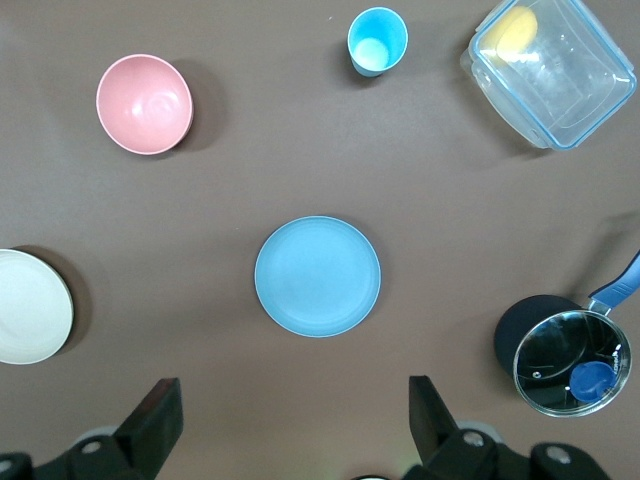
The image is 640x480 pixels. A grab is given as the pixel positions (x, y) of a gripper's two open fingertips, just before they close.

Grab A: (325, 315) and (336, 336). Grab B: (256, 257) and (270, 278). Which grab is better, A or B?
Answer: A

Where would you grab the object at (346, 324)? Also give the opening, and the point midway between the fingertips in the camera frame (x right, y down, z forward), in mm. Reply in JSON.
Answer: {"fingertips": [[251, 266], [276, 270]], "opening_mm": 42, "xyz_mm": [-96, 43, 632]}

